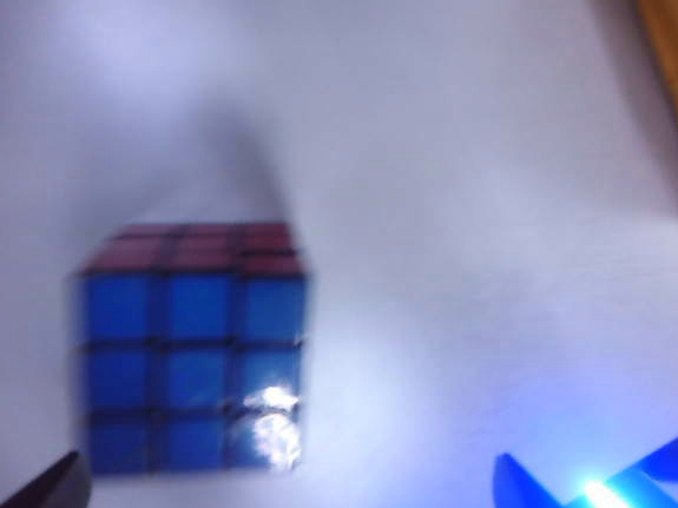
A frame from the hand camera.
I'd like the distance from the camera to the spot at 413,154. A rough figure will do.
19 centimeters
What is the distance between the camera and the spot at 677,211? A rough figure will do.
22 centimeters
the spot at 509,70 further from lens than the spot at 670,298
Write 1 for yes and 0 for no.
0
Which sits closer to the camera, the spot at 474,165 or the spot at 110,327, in this frame?
the spot at 110,327
Please report the distance between the lens and the spot at 469,48. A rough figure will do.
19 centimeters
How far apart, point to point, are the spot at 677,211 and the spot at 474,165? A rough figure will do.
9 centimeters
distance from the spot at 110,327 to the spot at 509,70? A rough figure will do.
16 centimeters
